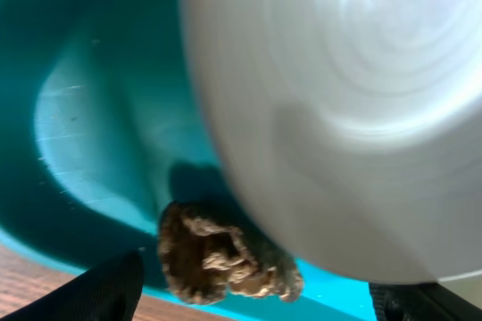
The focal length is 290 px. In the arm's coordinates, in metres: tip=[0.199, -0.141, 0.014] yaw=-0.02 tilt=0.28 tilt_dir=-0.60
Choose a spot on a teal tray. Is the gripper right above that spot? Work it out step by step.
Teal tray: pixel (91, 145)
Where the gripper would land: (254, 260)
Gap right in the image ≈ -0.045 m
Gap up in the image ≈ 0.037 m
Image right, in the arm's axes = (cos(yaw), sin(yaw)) = (cos(-0.02), sin(-0.02)) = (1.000, -0.020)
Image up, in the arm's axes = (-sin(yaw), cos(yaw)) = (0.020, 1.000)
Move = gap right × image right + gap up × image up = -0.045 × (1.000, -0.020) + 0.037 × (0.020, 1.000) = (-0.044, 0.038) m
Goal = tip + move = (0.199, -0.141) + (-0.044, 0.038) = (0.155, -0.103) m
Length of the move = √((-0.044)² + 0.038²) = 0.058 m
Lined up (within 0.02 m)? 0.058 ≥ 0.02, so no
